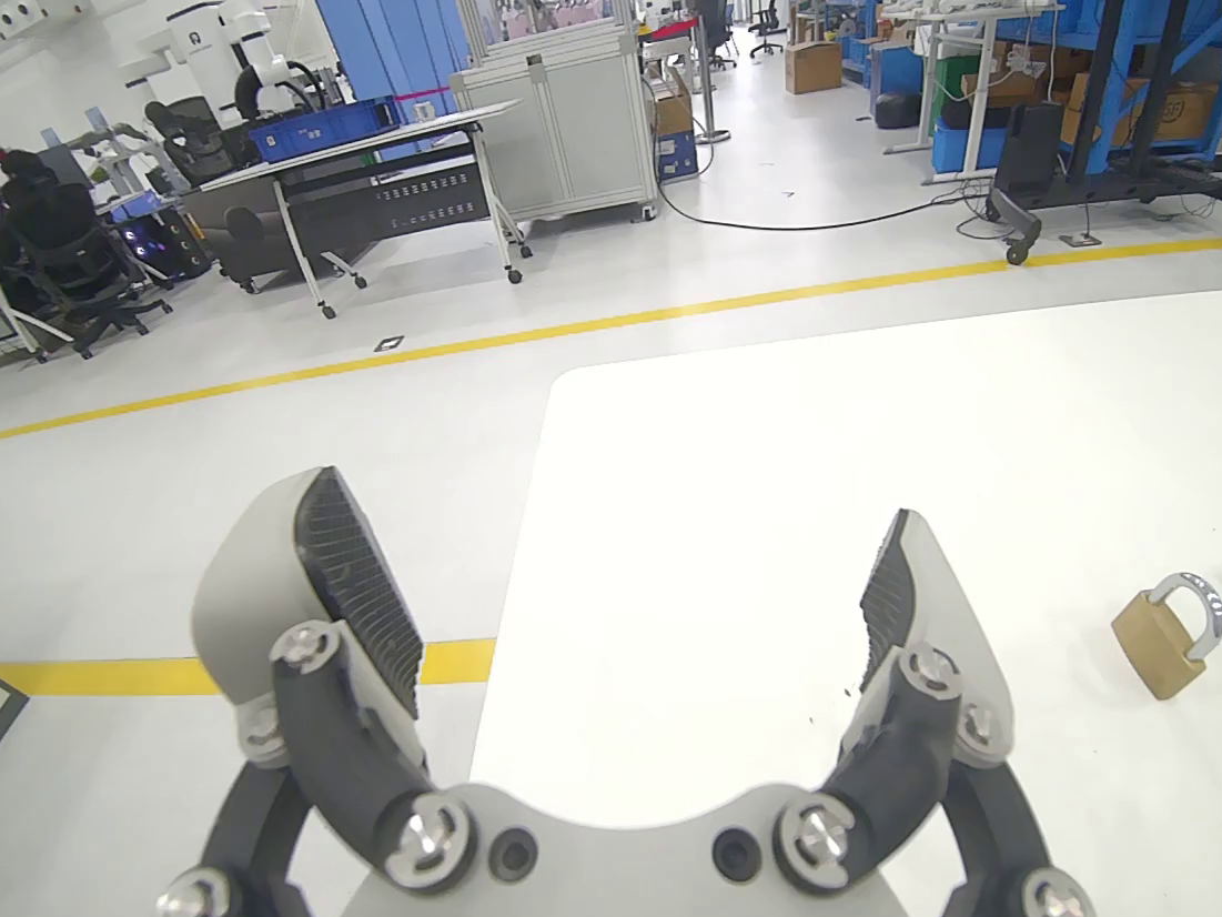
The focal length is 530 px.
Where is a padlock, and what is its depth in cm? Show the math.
Position in the image: (1170, 643)
Edges: (1145, 591), (1204, 670)
Span in pixels = sqrt((1204 - 1145)^2 + (670 - 591)^2) = 99 px
Real span ≈ 4.3 cm
Depth = focal length * real span / span in pixels = 530 * 4.3 / 99 = 23.0 cm
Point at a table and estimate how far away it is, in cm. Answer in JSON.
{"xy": [724, 439], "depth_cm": 43.8}
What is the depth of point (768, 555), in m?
0.352
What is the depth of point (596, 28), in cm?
249.1
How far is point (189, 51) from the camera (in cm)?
277.1
